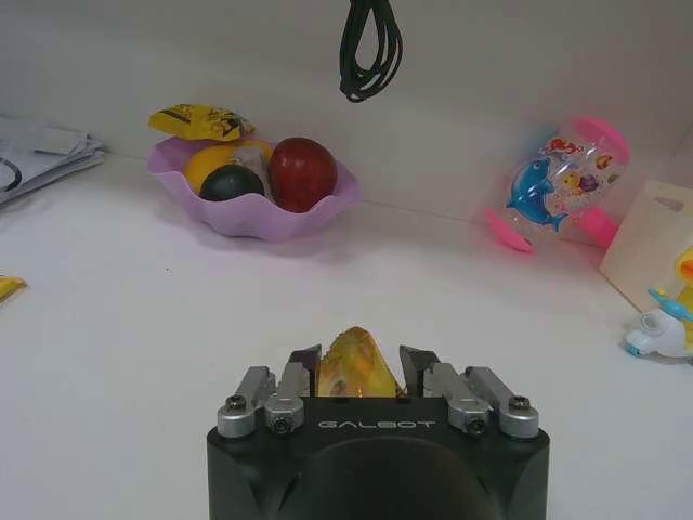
Looking at this photo, is the pink dolphin bottle seen at (x=557, y=179) or the small yellow wedge seen at (x=352, y=372) farther from where the picture was taken?
=> The pink dolphin bottle.
How much distance lies between the pink dolphin bottle seen at (x=557, y=179) and the small yellow wedge seen at (x=352, y=372), point to point? Say it as you would aloud.
=> Forty centimetres.
Straight-line distance, the spot at (x=363, y=55) to the spot at (x=126, y=347)? Say it as you would aloud.
=> Forty centimetres.
What's the depth to the spot at (x=663, y=31)? Say it as you would aloud.
=> Forty-nine centimetres.
